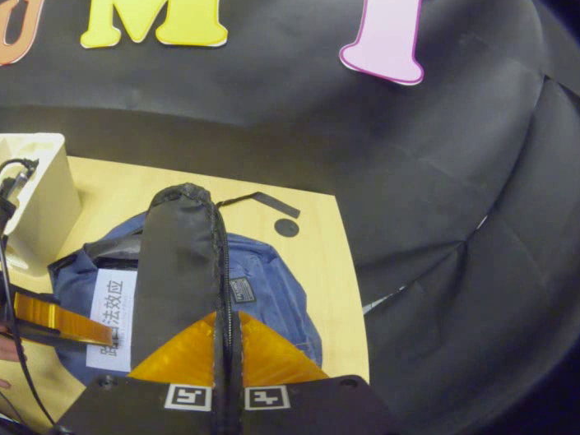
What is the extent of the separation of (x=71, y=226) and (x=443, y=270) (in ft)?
3.21

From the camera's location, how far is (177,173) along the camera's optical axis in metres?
0.66

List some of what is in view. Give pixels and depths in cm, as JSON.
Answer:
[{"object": "book", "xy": [112, 318], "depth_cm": 29.4}, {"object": "cream bookshelf rack", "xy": [56, 195], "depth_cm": 36.5}]

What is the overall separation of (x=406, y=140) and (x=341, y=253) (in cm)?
32.6

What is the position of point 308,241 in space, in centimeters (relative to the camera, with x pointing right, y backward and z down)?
(4.3, -59.6, 5.8)

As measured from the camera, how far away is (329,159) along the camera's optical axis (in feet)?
2.06

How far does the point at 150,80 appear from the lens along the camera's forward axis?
1.513ft

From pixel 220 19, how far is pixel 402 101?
1.339 ft

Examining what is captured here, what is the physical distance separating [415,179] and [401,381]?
656mm

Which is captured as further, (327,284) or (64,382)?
(327,284)

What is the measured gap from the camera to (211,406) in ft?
0.19

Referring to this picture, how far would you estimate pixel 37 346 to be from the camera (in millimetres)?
245

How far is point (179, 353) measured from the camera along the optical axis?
9.2cm

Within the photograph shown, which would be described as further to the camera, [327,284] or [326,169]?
[326,169]

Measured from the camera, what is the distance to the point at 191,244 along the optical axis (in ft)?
0.56

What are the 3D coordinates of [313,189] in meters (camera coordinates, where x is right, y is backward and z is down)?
(0.065, -0.708, -0.083)

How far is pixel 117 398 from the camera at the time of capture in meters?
0.05

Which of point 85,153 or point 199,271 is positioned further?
point 85,153
